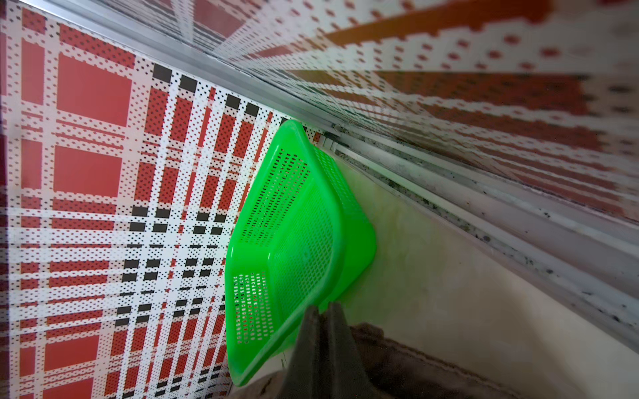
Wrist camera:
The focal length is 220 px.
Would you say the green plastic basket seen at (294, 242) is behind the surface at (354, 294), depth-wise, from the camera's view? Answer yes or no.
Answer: Yes.
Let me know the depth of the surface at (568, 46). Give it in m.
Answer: About 0.05 meters.
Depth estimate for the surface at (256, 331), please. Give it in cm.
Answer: About 44 centimeters.
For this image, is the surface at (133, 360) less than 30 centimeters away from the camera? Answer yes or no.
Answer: No.
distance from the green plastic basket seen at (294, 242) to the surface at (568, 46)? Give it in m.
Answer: About 0.45 meters.
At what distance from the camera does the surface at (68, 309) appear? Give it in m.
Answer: About 0.41 meters.
